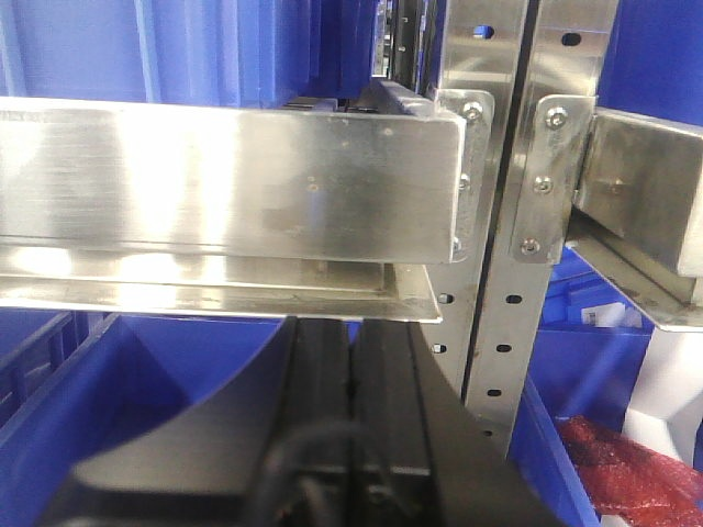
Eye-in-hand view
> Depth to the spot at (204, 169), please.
Roughly 24.1 centimetres.
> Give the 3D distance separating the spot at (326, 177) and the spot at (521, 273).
23.1 centimetres or so.
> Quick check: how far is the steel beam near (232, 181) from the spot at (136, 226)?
It comes to 5.1 centimetres.
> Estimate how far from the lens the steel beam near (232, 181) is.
I'd estimate 24.3 centimetres.
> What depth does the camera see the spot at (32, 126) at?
Somewhere near 23.4 centimetres.
